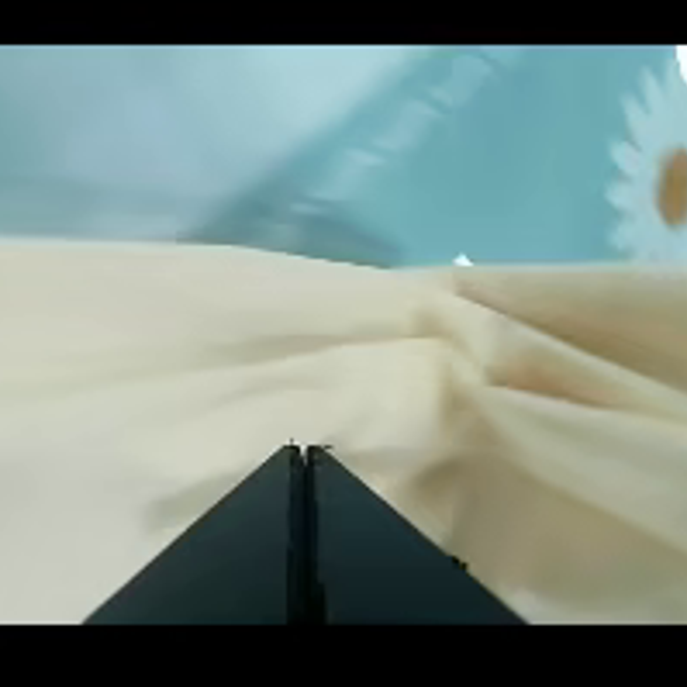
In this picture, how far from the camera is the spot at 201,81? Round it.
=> That's 26 cm.
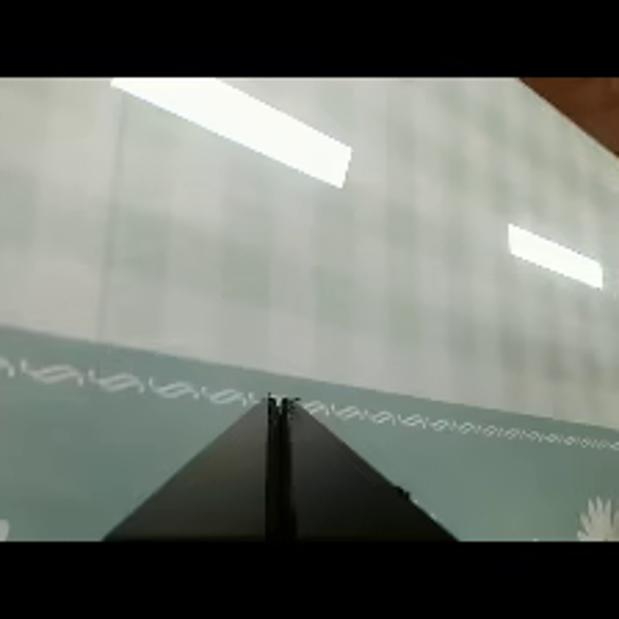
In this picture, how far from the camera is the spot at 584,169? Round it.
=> That's 80 cm.
